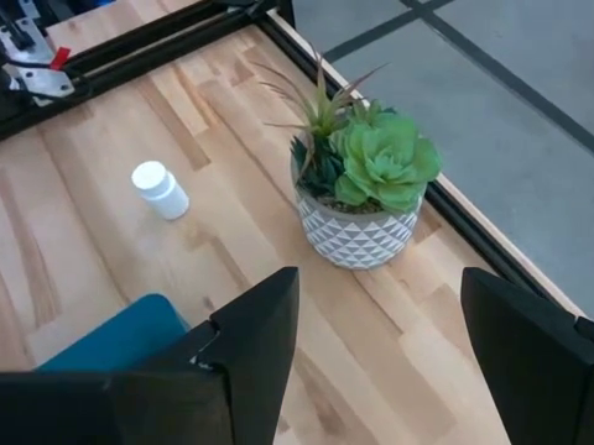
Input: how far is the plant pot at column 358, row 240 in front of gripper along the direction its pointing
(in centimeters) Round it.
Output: 26
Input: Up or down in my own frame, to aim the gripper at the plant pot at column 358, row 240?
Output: down
